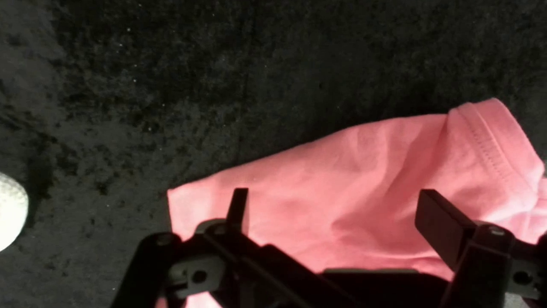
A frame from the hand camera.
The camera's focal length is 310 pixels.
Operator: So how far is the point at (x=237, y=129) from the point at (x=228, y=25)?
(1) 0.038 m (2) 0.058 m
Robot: 2
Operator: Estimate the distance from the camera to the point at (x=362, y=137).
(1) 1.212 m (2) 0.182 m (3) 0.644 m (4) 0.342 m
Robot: 2
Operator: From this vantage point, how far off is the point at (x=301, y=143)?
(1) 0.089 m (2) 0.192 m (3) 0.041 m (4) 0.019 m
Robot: 2
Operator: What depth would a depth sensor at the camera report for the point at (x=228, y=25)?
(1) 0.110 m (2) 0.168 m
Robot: 2
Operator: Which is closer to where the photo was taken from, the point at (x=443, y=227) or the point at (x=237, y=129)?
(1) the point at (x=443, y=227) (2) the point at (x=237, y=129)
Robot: 1
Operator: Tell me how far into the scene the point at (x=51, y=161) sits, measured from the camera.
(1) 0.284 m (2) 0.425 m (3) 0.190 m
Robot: 3
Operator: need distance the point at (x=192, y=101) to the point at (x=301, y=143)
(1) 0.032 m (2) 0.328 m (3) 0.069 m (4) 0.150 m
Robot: 3
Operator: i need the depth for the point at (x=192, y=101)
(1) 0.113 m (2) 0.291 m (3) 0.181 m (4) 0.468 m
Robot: 3
